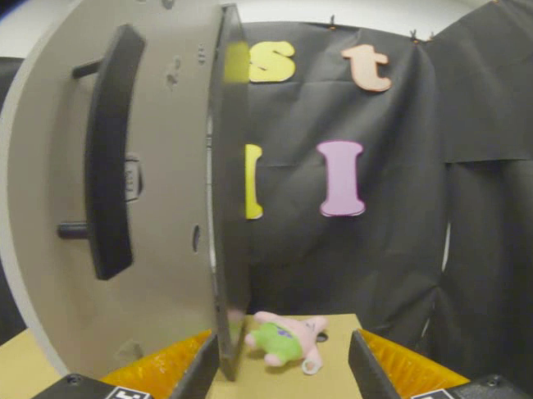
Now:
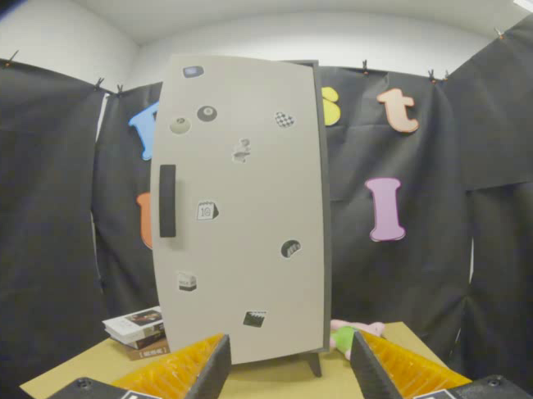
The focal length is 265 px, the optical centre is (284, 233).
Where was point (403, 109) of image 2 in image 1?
[374, 66]
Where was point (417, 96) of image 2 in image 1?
[393, 54]
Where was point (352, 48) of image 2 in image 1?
[319, 6]
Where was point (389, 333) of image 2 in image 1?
[335, 328]
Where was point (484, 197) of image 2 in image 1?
[467, 171]
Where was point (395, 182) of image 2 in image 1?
[356, 147]
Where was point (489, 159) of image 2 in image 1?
[477, 126]
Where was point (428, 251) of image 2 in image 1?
[393, 231]
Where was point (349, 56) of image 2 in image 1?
[315, 11]
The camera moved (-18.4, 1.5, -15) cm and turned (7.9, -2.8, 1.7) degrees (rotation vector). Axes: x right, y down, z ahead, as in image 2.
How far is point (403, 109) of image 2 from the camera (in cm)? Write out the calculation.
In image 1: (374, 66)
Lens distortion: too large to triangulate
Depth by eye ≈ 97.0 cm
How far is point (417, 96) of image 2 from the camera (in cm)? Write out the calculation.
In image 1: (393, 54)
Lens distortion: too large to triangulate
Depth by eye ≈ 95.1 cm
